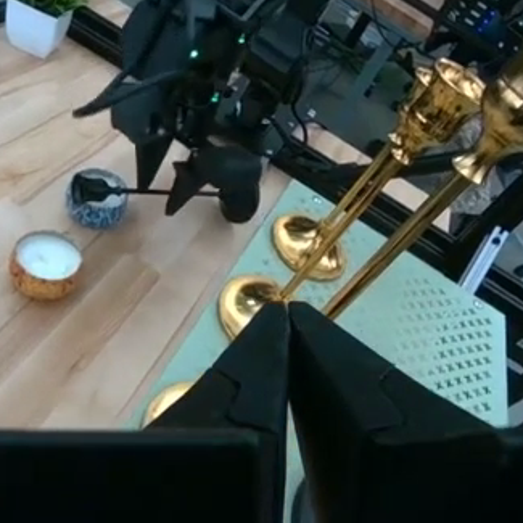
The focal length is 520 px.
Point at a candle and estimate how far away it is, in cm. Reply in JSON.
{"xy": [47, 259], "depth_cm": 47.9}
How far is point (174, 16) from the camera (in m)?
0.43
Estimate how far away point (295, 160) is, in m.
0.81
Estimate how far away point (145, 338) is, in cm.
50.4
